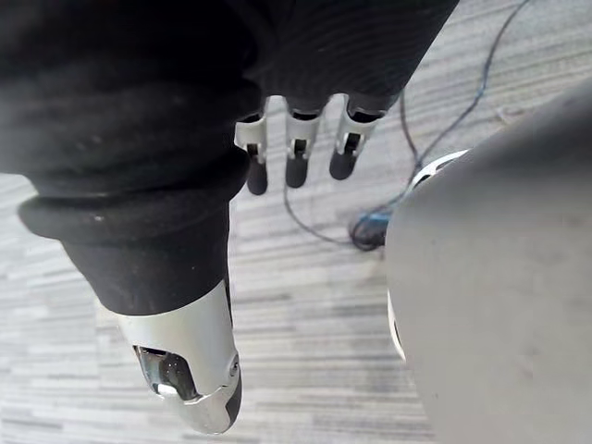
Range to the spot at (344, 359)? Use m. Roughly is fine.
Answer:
Its depth is about 0.53 m.
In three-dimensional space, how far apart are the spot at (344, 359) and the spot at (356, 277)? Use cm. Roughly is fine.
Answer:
roughly 16 cm
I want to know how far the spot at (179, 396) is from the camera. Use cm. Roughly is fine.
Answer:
9 cm or so.
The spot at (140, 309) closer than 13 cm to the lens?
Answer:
yes
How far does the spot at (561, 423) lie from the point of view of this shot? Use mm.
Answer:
Around 78 mm.
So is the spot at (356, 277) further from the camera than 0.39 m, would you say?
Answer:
yes
